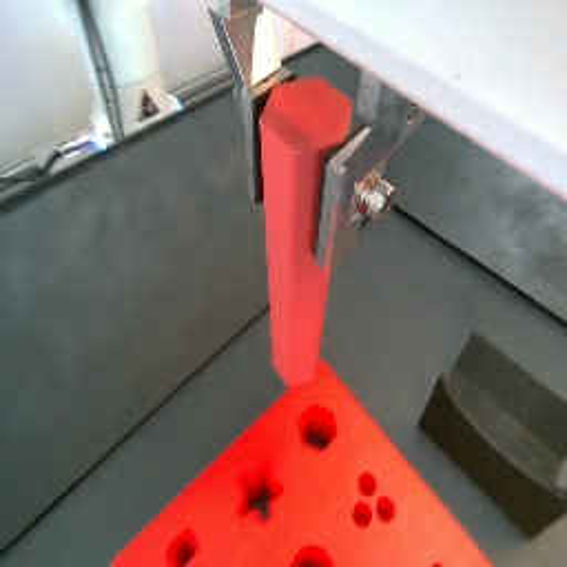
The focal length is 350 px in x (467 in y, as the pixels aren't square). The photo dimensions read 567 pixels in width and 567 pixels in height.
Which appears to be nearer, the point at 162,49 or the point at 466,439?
the point at 466,439

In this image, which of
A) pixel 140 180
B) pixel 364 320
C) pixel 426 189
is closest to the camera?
pixel 140 180

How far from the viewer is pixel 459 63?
68mm

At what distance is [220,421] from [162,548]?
0.399 feet

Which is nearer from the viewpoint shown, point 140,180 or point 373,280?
point 140,180

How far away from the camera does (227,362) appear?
1.405 feet

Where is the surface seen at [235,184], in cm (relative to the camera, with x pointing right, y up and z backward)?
(-5.3, 9.7, -44.6)

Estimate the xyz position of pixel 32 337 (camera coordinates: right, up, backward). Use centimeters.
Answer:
(-23.8, -3.8, -33.3)

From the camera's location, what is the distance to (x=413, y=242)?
535 mm

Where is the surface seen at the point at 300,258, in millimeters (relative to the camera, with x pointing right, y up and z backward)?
(11, 10, -159)

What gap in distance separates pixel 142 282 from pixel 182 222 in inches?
2.75

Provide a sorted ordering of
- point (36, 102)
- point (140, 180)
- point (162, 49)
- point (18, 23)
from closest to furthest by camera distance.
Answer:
1. point (140, 180)
2. point (18, 23)
3. point (36, 102)
4. point (162, 49)

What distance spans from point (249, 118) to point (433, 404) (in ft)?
1.00

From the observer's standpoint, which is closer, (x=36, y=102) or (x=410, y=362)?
(x=410, y=362)

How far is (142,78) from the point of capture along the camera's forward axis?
0.52 metres

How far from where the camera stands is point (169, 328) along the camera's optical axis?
400mm

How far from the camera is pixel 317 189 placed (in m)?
0.13

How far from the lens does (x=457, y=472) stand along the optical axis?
0.35 metres

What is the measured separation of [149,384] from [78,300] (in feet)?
0.33

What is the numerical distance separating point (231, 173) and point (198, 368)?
18.8 centimetres

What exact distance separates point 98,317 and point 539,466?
466 mm

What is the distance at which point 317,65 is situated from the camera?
1.700 feet

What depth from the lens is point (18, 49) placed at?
67.9cm
